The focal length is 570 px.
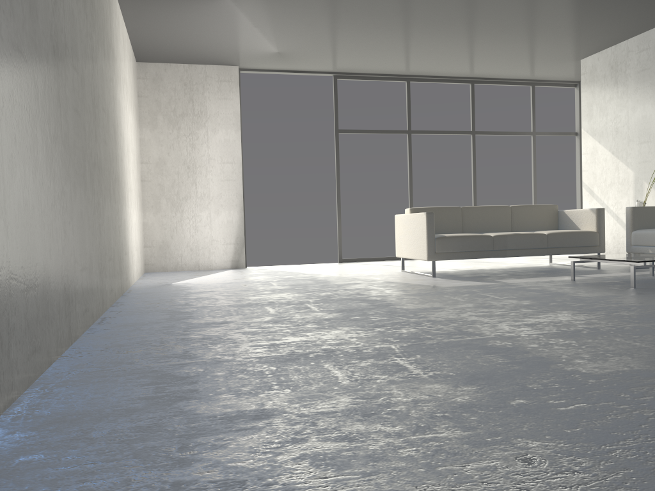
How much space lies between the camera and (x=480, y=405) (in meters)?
1.51

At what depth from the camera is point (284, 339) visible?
8.11 feet

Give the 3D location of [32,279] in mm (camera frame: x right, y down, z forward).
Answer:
(-991, 113, 1905)

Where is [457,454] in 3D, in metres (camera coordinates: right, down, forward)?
(0.27, 0.44, 1.19)

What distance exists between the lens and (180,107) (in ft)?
22.4

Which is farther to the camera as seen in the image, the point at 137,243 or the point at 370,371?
the point at 137,243

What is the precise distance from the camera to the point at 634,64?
6.32m

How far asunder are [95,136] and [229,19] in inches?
102

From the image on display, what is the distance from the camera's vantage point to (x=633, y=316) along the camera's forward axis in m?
2.79

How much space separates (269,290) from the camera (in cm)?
445

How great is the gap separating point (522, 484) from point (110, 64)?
4151mm

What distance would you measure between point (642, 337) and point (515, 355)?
646 millimetres

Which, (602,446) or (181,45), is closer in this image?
(602,446)

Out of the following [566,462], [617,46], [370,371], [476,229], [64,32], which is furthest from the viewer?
[617,46]

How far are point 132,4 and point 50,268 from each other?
12.0 ft

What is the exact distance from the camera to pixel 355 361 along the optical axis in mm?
2037

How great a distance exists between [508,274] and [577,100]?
14.5 ft

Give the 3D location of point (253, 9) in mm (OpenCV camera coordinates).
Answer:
(-677, -2166, 5198)

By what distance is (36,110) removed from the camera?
2.04m

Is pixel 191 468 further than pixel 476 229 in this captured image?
No

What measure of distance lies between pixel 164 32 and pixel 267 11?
1201 millimetres

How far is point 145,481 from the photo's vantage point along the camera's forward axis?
1.11 m

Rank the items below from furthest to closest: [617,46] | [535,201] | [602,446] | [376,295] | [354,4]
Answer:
[535,201] > [617,46] > [354,4] > [376,295] > [602,446]
